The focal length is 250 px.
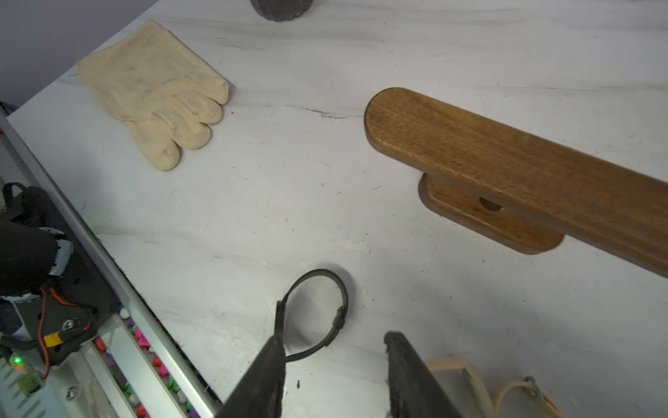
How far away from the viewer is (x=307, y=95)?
0.321 m

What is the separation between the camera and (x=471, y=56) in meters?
0.318

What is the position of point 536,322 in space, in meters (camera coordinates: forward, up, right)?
(0.216, -0.090, 0.172)

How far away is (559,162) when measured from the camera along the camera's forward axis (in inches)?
6.75

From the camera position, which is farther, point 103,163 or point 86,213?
point 103,163

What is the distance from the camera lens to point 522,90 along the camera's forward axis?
294mm

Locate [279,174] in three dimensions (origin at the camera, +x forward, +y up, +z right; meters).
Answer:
(0.285, 0.037, -0.062)

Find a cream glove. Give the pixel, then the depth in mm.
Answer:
[155, 94], 329 mm

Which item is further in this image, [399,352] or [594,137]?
[594,137]

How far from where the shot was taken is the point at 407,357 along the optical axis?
79mm

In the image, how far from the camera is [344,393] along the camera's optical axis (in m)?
0.211

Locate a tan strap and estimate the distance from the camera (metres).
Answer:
(447, 361), 0.194 metres

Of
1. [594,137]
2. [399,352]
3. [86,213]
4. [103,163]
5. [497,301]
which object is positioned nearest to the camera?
[399,352]

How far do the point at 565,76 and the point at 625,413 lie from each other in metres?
0.312

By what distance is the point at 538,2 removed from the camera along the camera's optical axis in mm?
338

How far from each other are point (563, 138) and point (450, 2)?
235mm

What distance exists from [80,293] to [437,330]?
13.52 inches

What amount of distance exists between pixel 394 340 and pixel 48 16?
608 mm

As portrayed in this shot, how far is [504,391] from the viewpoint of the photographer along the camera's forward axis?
7.60 inches

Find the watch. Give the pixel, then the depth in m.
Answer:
(339, 319), 0.221 m
